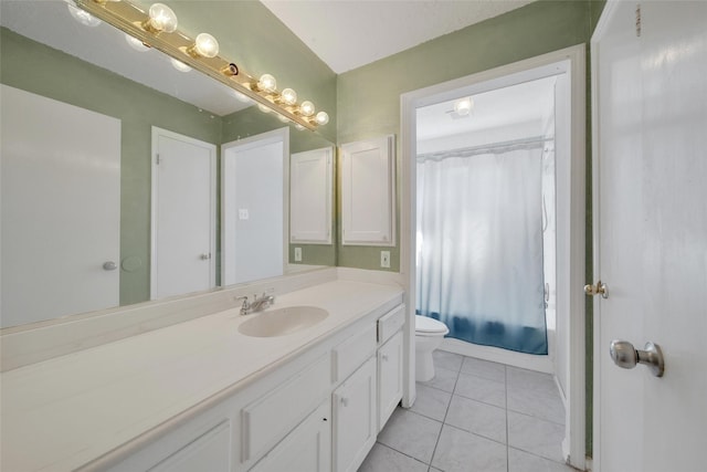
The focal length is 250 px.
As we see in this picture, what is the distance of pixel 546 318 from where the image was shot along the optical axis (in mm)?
2143

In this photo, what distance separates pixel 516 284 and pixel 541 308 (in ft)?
0.87

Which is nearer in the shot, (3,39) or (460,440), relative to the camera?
(3,39)

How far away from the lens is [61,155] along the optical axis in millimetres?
715

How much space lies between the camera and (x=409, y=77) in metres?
1.65

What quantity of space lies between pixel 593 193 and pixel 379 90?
138 cm

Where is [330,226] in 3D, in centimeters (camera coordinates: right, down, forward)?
(-17, -7, 185)

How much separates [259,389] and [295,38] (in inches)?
74.5

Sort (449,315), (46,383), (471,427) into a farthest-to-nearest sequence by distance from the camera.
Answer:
1. (449,315)
2. (471,427)
3. (46,383)

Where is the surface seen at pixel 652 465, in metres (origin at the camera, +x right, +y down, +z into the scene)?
(0.73, 0.56, 0.61)

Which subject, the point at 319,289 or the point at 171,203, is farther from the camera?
the point at 319,289

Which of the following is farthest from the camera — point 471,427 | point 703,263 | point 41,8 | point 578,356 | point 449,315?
point 449,315

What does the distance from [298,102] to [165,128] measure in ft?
2.87

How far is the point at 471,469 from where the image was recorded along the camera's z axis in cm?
123

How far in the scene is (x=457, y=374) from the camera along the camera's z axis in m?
2.09

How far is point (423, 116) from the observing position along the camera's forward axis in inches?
89.1

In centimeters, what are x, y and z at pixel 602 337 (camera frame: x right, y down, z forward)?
(105, 43, 105)

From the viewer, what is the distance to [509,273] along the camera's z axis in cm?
228

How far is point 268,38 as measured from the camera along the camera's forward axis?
4.63 feet

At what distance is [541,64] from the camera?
4.19 ft

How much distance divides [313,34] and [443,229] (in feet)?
6.49

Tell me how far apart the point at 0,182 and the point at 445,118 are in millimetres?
2604

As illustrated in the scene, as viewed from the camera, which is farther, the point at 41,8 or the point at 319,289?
the point at 319,289
